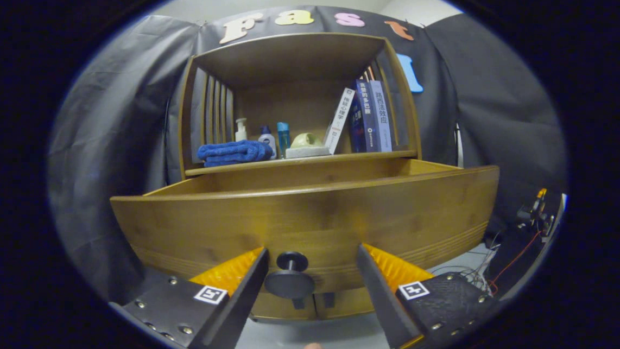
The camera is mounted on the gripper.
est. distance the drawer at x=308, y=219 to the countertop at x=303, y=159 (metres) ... 0.22
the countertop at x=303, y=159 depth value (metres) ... 0.34
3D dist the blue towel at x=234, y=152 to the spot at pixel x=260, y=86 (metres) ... 0.45
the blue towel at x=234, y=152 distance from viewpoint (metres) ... 0.39
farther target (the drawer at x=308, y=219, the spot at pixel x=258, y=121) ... spot at pixel x=258, y=121
